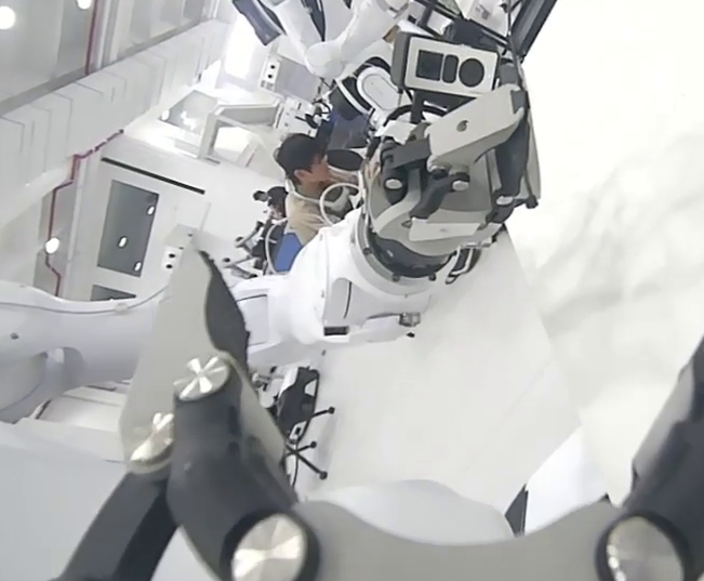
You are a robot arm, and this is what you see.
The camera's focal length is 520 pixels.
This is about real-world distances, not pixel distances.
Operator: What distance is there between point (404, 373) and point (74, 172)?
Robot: 436.0cm
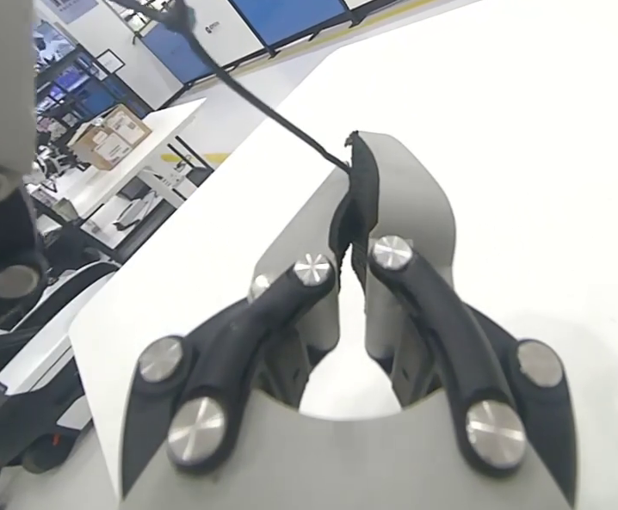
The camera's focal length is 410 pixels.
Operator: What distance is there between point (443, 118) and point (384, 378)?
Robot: 21.7cm
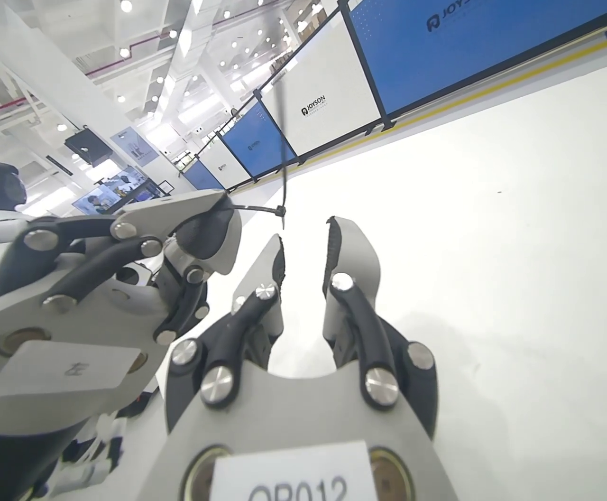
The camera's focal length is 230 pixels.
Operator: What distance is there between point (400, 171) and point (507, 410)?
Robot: 31.5cm
